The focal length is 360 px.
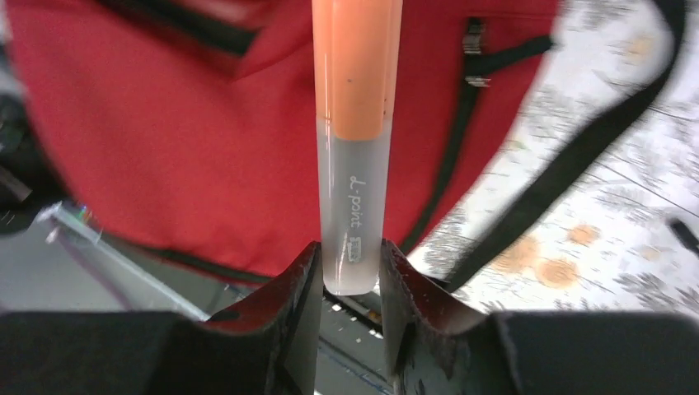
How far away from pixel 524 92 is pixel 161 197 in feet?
0.814

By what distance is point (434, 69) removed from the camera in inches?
7.13

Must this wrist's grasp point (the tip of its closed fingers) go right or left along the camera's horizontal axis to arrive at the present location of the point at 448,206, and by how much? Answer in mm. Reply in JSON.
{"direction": "right", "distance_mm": 58}

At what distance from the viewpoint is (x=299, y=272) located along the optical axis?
0.103m

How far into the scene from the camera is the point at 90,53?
206 millimetres

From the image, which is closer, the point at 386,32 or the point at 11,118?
the point at 386,32

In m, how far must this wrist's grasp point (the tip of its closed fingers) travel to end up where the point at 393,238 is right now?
0.080

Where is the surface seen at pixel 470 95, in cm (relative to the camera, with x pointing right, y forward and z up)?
(6.0, 18.3, 5.5)

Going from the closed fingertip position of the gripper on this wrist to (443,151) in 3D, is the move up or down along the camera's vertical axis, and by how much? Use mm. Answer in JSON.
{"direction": "up", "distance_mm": 46}

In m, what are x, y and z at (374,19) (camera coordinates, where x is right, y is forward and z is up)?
(0.005, 0.089, 0.046)

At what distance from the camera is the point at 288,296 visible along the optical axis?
0.085 meters

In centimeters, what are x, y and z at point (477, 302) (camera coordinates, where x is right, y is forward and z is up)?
(11.2, 31.8, -9.0)

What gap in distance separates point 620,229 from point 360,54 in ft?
0.882

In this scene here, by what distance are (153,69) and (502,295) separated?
31.2 cm

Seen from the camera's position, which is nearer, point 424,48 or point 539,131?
point 424,48

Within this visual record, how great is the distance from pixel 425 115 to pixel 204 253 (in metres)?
0.203

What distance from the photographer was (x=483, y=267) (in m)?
0.304

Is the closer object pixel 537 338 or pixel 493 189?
pixel 537 338

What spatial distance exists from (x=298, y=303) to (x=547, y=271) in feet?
0.893

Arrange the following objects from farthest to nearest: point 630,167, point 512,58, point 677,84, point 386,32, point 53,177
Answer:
point 53,177
point 630,167
point 677,84
point 512,58
point 386,32

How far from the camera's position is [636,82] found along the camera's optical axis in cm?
23.0

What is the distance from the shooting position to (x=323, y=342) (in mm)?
380

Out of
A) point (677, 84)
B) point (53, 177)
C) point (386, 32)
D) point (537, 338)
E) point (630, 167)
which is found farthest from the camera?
point (53, 177)

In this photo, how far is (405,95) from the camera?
187 millimetres

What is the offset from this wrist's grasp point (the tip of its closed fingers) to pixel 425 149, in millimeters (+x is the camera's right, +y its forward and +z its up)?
(41, 47, 47)

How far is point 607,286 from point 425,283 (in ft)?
0.877

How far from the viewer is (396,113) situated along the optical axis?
19.2cm
